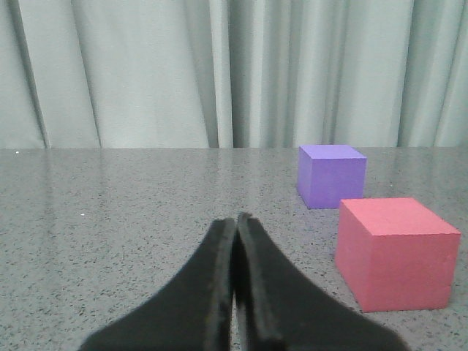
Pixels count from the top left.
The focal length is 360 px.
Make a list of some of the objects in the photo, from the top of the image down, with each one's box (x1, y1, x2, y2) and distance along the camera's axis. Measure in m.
- white curtain: [0, 0, 468, 148], 0.613 m
- purple cube: [297, 145, 366, 208], 0.396 m
- red cube: [335, 198, 461, 312], 0.236 m

